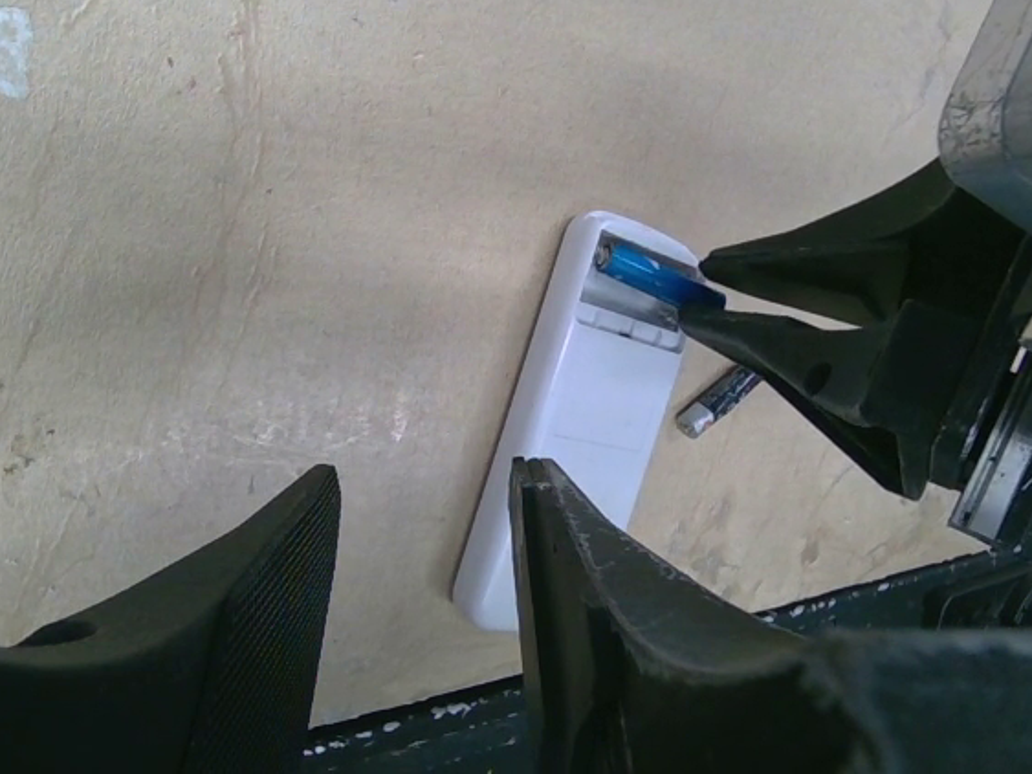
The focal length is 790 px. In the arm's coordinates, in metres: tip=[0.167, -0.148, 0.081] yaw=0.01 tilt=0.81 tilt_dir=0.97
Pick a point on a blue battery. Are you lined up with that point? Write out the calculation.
Blue battery: at (642, 274)
Going straight down, the gripper lands at: (302, 383)
Error right in the image ≈ 0.102 m
Error up in the image ≈ 0.025 m
Image right, in the arm's axes = (cos(yaw), sin(yaw)) = (cos(0.01), sin(0.01)) = (1.000, 0.010)
Image up, in the arm's axes = (-sin(yaw), cos(yaw)) = (-0.010, 1.000)
Move = error right × image right + error up × image up = 0.102 × (1.000, 0.010) + 0.025 × (-0.010, 1.000) = (0.102, 0.026) m
New position = tip + move = (0.167, -0.148) + (0.102, 0.026) = (0.269, -0.122) m
Length of the move = √(0.102² + 0.026²) = 0.105 m
Lined up (within 0.02 m)? 0.105 ≥ 0.02, so no
